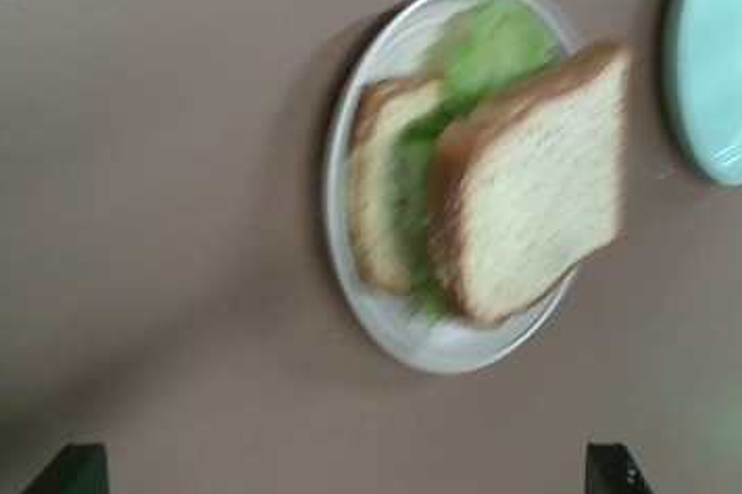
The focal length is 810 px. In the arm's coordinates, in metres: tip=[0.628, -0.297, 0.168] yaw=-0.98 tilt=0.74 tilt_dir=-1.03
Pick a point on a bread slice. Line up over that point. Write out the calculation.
Bread slice: pixel (526, 171)
Spot straight below the gripper: (43, 286)
Error right in the picture ≈ 0.187 m
Error up in the picture ≈ 0.027 m
Picture right, in the arm's axes = (cos(yaw), sin(yaw)) = (cos(-0.98), sin(-0.98)) = (0.557, -0.830)
Picture up, in the arm's axes = (-sin(yaw), cos(yaw)) = (0.830, 0.557)
Move = error right * picture right + error up * picture up = 0.187 * (0.557, -0.830) + 0.027 * (0.830, 0.557) = (0.127, -0.140) m
Goal = tip + move = (0.628, -0.297) + (0.127, -0.140) = (0.755, -0.437) m
Distance to move = sqrt(0.127^2 + (-0.140)^2) = 0.189 m
Lined up before moving (within 0.02 m)? 0.189 >= 0.02, so no
